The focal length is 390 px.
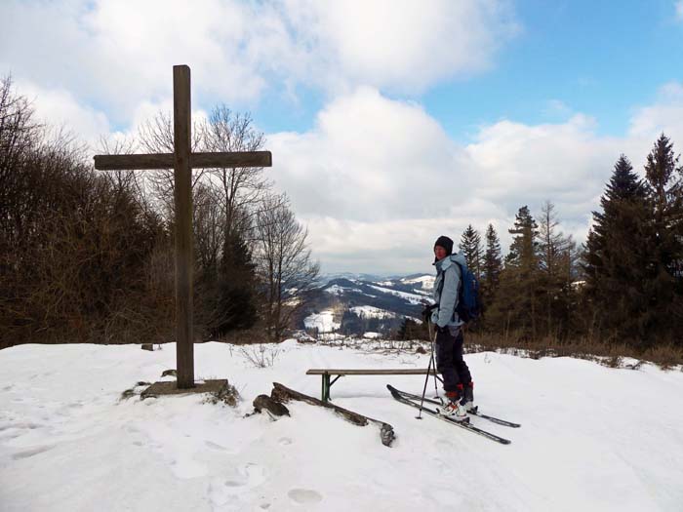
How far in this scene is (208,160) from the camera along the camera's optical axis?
482 cm

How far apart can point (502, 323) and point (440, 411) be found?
30422mm

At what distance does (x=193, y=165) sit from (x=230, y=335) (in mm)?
14279

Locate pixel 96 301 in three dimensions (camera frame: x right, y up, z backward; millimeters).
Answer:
(-7161, -1338, -11445)

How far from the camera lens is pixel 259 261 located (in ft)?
83.9

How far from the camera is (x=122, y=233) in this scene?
12109 mm

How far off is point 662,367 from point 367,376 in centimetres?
590

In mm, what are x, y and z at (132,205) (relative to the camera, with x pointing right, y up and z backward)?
(-7212, 1748, -13516)

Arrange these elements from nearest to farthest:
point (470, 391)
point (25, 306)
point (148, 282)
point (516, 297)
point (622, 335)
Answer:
point (470, 391)
point (25, 306)
point (148, 282)
point (622, 335)
point (516, 297)

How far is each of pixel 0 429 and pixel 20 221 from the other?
10.8 metres

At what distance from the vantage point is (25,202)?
1181 centimetres

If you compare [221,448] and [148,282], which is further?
[148,282]

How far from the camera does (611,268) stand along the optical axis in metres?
22.9

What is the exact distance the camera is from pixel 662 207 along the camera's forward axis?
22.1m

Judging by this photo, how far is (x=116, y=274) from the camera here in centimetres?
1195

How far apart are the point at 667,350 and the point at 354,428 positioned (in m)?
11.1

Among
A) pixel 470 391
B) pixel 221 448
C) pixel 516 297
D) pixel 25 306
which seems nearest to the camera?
pixel 221 448

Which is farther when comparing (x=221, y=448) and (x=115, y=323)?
(x=115, y=323)

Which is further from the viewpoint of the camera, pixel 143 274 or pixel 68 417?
pixel 143 274

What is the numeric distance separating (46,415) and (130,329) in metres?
8.54

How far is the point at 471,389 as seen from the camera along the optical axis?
4.70 metres

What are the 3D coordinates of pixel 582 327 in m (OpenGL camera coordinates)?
(16.46, -4.87, -26.84)

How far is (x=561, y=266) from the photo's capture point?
30.6 metres
